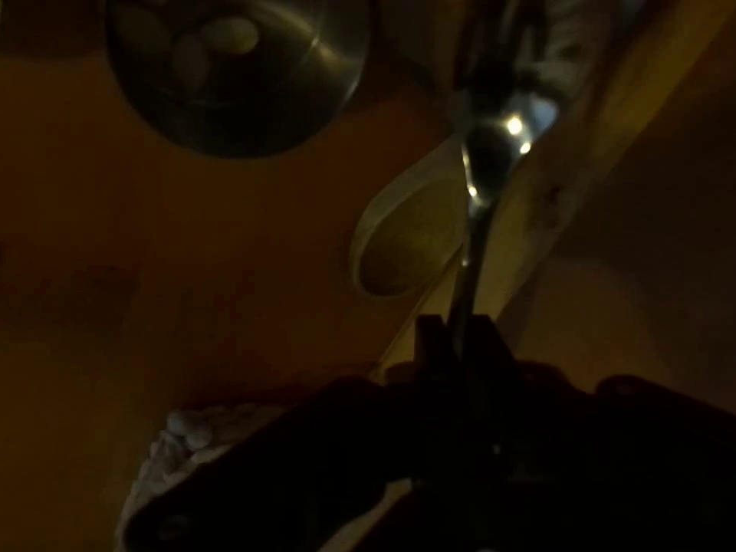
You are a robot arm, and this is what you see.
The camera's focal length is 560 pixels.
Pixel (22, 257) or the silver spoon @ (490, 164): which one is nearer the camera? Answer: The silver spoon @ (490, 164) is nearer the lens.
Along the viewing direction, how far away is pixel (195, 36)? Round it. Answer: The camera is 17 cm from pixel (195, 36).
Pixel (340, 71) is how far from the camera? Round it. Answer: 18 cm or so.
Is pixel (517, 245) nearer than 20 cm to the camera or not? Answer: No.
